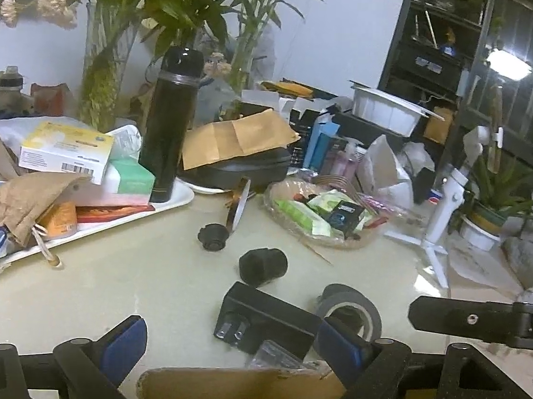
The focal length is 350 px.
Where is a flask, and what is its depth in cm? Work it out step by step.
Location: (170, 126)
Endpoints: (146, 119), (187, 129)
Size in pixels = sqrt((187 - 146)^2 + (129 - 119)^2) = 42 px
Physical size ≈ 6.3 cm
Depth = focal length * physical size / size in pixels = 350 * 6.3 / 42 = 52.5 cm
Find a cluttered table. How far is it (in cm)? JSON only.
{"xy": [56, 291], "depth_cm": 31.7}
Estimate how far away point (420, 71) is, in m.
1.183
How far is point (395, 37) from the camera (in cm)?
119.1
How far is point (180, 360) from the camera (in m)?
0.293
